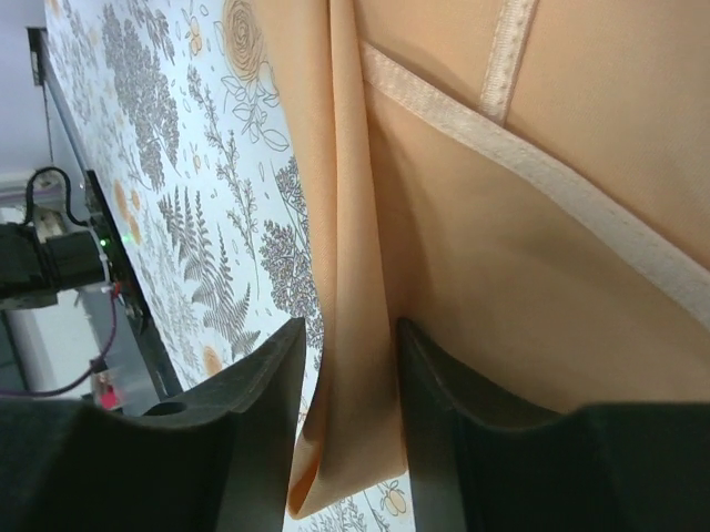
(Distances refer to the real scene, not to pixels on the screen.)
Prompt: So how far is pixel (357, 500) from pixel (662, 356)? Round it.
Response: 17 centimetres

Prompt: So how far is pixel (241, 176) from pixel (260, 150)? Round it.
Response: 3 centimetres

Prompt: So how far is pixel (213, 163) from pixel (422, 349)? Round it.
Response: 18 centimetres

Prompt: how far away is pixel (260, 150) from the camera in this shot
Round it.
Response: 20 centimetres

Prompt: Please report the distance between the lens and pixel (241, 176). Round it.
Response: 22 centimetres

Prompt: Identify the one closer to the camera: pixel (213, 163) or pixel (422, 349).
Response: pixel (422, 349)

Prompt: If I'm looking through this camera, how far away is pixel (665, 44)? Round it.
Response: 8 centimetres

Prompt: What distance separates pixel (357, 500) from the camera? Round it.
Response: 21 centimetres

